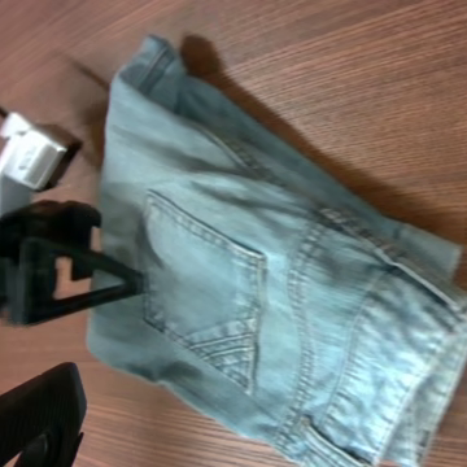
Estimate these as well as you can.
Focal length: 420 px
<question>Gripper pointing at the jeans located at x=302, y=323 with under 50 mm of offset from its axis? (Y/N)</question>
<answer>N.</answer>
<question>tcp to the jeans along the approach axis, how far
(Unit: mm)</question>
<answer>140 mm.</answer>
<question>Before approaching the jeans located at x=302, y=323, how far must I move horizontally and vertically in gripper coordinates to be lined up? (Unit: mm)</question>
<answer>4 mm right and 87 mm down.</answer>
